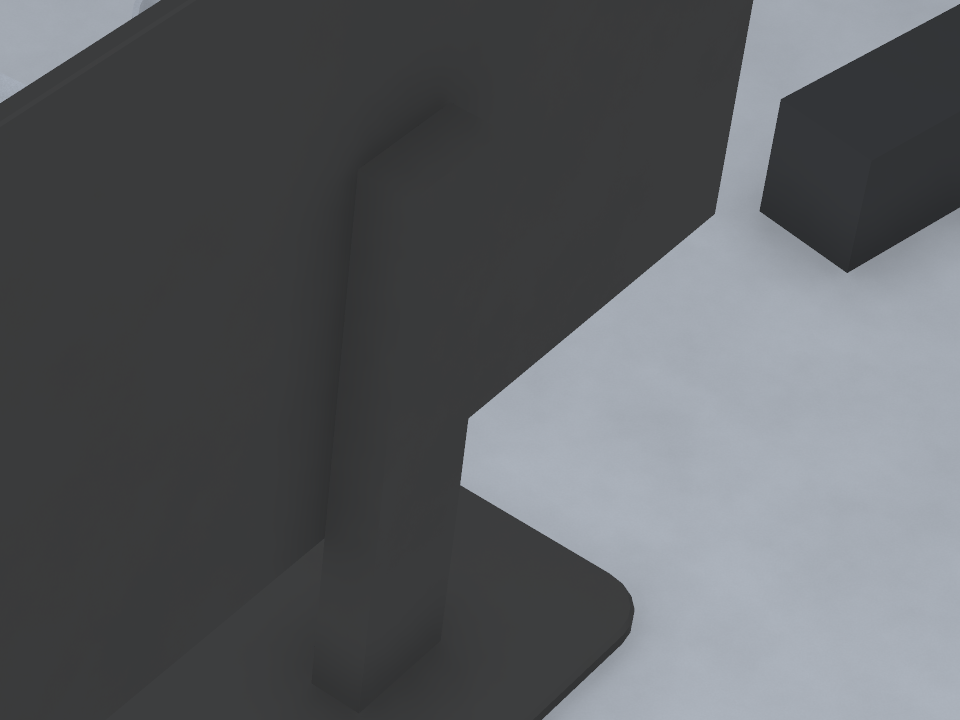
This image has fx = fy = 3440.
the spot at pixel <53, 58> depth from viewpoint:
6 feet
the spot at pixel <839, 491> observed depth:
5 feet
depth at the spot at pixel <586, 648>:
5 feet
